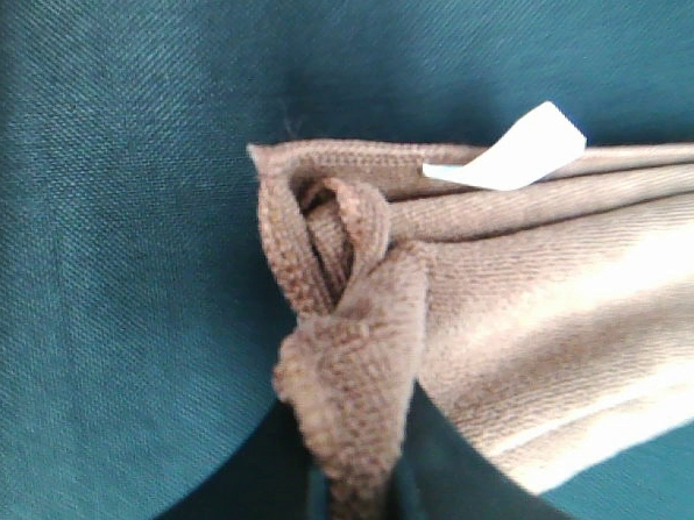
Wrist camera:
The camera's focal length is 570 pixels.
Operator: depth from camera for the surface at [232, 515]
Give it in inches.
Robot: 2.5
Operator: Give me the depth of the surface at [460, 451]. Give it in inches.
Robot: 3.1
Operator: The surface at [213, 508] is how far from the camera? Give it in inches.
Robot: 2.6
